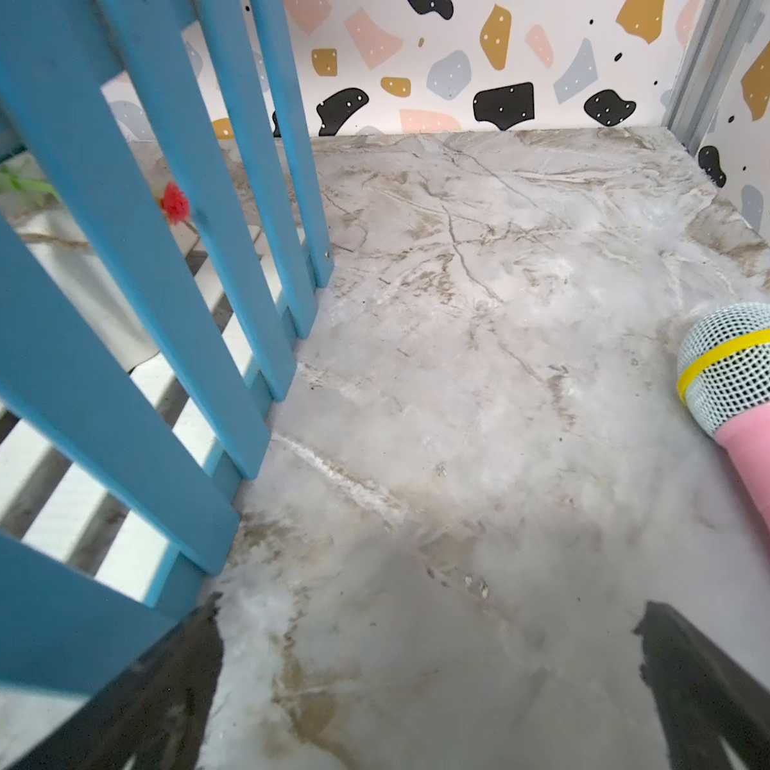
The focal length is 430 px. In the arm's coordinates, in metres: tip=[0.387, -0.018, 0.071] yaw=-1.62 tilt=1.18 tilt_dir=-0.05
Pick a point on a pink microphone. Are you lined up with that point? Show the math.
Pink microphone: at (756, 389)
Where the gripper would land if it went straight down: (434, 677)
Error right in the picture ~ 0.117 m
Error up in the picture ~ 0.078 m
Picture right, in the arm's axes = (cos(yaw), sin(yaw)) = (cos(-1.62), sin(-1.62)) = (-0.049, -0.999)
Picture up, in the arm's axes = (-sin(yaw), cos(yaw)) = (0.999, -0.049)
Move = error right * picture right + error up * picture up = 0.117 * (-0.049, -0.999) + 0.078 * (0.999, -0.049) = (0.072, -0.121) m
Target = tip + move = (0.387, -0.018) + (0.072, -0.121) = (0.459, -0.139) m
Length of the move = sqrt(0.072**2 + (-0.121)**2) = 0.141 m
Lined up (within 0.02 m)? 0.141 >= 0.02, so no
